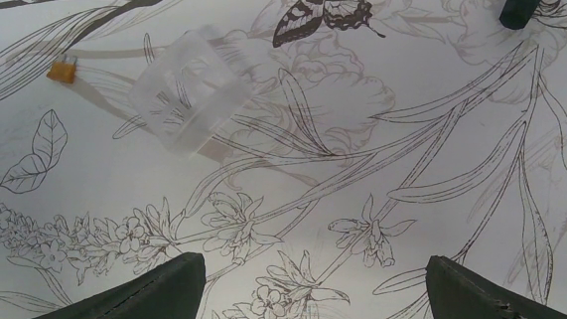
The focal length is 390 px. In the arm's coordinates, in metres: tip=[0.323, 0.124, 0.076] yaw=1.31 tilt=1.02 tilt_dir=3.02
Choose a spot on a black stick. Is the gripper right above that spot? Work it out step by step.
Black stick: pixel (523, 0)
Spot straight below the gripper: (338, 264)
Error right in the image ≈ 0.098 m
Error up in the image ≈ 0.130 m
Image right, in the arm's axes = (cos(yaw), sin(yaw)) = (cos(1.31), sin(1.31)) = (0.258, 0.966)
Image up, in the arm's axes = (-sin(yaw), cos(yaw)) = (-0.966, 0.258)
Move = error right × image right + error up × image up = 0.098 × (0.258, 0.966) + 0.130 × (-0.966, 0.258) = (-0.100, 0.128) m
Goal = tip + move = (0.323, 0.124) + (-0.100, 0.128) = (0.223, 0.252) m
Distance to move = √((-0.100)² + 0.128²) = 0.162 m
Lined up (within 0.02 m)? 0.162 ≥ 0.02, so no
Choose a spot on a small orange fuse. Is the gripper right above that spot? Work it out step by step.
Small orange fuse: pixel (63, 70)
Spot straight below the gripper: (338, 264)
Error right in the image ≈ -0.191 m
Error up in the image ≈ 0.134 m
Image right, in the arm's axes = (cos(yaw), sin(yaw)) = (cos(1.31), sin(1.31)) = (0.258, 0.966)
Image up, in the arm's axes = (-sin(yaw), cos(yaw)) = (-0.966, 0.258)
Move = error right × image right + error up × image up = -0.191 × (0.258, 0.966) + 0.134 × (-0.966, 0.258) = (-0.179, -0.150) m
Goal = tip + move = (0.323, 0.124) + (-0.179, -0.150) = (0.144, -0.026) m
Distance to move = √((-0.179)² + (-0.150)²) = 0.234 m
Lined up (within 0.02 m)? 0.234 ≥ 0.02, so no
